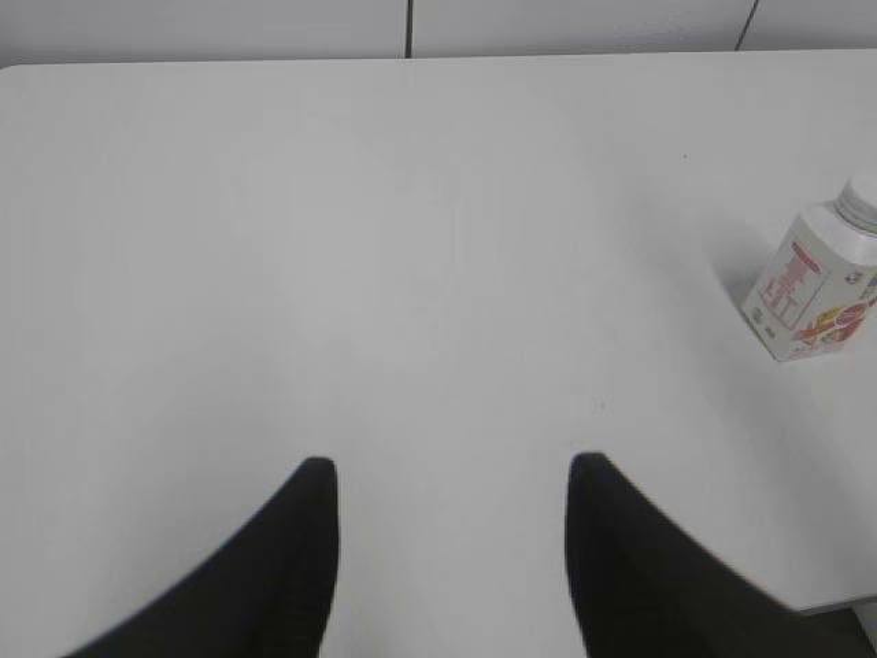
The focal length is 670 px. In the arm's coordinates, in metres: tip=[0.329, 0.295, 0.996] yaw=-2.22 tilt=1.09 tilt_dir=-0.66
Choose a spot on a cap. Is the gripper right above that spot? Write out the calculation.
Cap: at (857, 202)
Spot straight below the gripper: below the picture
Gap right in the picture ~ 0.240 m
Gap up in the picture ~ 0.253 m
Picture right, in the arm's axes = (cos(yaw), sin(yaw)) = (cos(-2.22), sin(-2.22)) = (-0.605, -0.797)
Picture up, in the arm's axes = (-sin(yaw), cos(yaw)) = (0.797, -0.605)
Move = gap right * picture right + gap up * picture up = 0.240 * (-0.605, -0.797) + 0.253 * (0.797, -0.605) = (0.056, -0.344) m
Target = tip + move = (0.329, 0.295) + (0.056, -0.344) = (0.385, -0.049) m
Length of the move = sqrt(0.056**2 + (-0.344)**2) = 0.349 m
Lined up (within 0.02 m)? 0.349 >= 0.02, so no
